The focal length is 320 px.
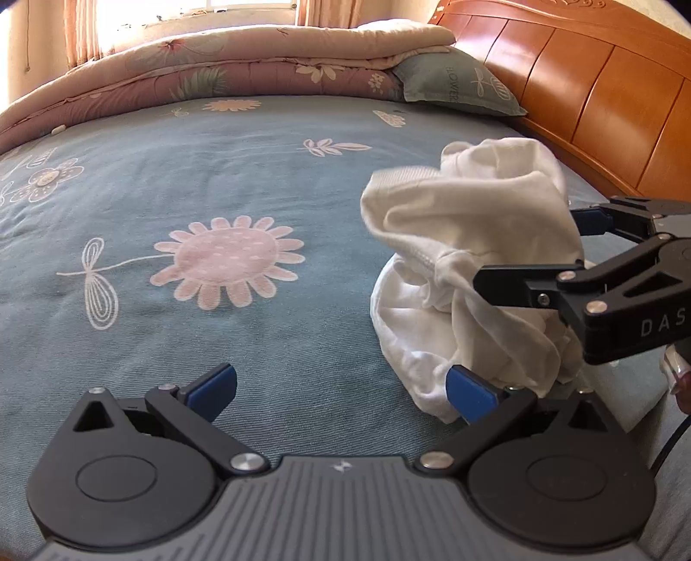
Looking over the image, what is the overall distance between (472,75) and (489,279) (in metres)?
0.991

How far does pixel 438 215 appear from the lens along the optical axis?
0.163 meters

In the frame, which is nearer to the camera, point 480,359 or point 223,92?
point 480,359

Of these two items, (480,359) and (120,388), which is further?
(120,388)

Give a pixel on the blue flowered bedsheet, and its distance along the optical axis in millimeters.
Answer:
[215, 181], 385 millimeters

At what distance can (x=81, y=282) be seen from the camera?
0.232 m

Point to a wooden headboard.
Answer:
[582, 86]

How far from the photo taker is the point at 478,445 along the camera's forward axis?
6.5cm

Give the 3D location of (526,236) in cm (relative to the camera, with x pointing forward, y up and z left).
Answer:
(15.5, 3.0, -10.2)

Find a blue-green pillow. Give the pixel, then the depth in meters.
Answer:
(457, 82), 0.767 meters

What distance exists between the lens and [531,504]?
0.042 m

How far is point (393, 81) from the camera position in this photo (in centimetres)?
84.1

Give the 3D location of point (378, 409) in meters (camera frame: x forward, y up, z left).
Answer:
(0.200, -0.077, -0.024)

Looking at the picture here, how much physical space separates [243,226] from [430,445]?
267 millimetres

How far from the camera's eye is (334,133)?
21.87 inches

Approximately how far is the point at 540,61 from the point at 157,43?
3.974 ft

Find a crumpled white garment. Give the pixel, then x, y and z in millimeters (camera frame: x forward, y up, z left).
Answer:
(467,276), at (140, 7, -57)

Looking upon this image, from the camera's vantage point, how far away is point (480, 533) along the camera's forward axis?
39 mm

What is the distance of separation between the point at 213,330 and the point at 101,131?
2.393 feet

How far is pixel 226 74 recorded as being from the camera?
0.719 m

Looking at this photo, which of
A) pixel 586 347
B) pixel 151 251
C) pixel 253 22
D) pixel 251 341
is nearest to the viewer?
pixel 586 347
